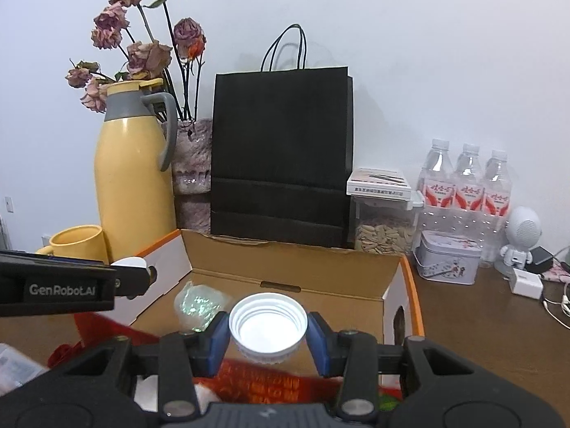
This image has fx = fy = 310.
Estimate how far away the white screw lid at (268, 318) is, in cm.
14.4
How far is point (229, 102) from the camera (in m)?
0.510
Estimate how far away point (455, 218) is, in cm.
48.5
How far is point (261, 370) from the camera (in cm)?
20.0
